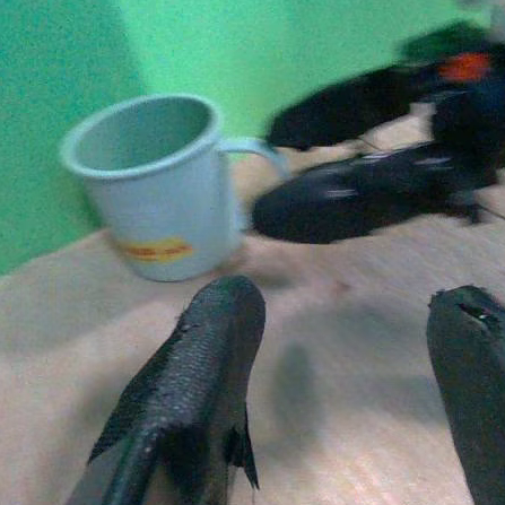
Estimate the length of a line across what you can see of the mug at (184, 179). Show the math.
True size ≈ 10.3 cm
Edge pixels: (131, 99), (232, 251)
Size in pixels = √((232 − 131)² + (251 − 99)²) = 182 px
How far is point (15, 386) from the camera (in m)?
0.24
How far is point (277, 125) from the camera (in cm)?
22.5
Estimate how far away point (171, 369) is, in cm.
6.6
